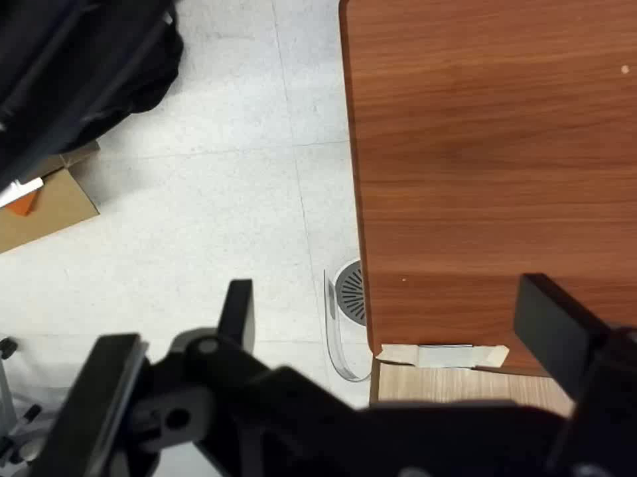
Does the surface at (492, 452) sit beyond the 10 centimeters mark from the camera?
no
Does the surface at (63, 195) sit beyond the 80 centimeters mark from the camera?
yes
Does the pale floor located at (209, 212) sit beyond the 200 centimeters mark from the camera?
no
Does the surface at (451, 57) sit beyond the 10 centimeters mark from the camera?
yes
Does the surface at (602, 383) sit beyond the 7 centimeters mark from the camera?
yes
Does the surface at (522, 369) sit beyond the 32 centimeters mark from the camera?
yes
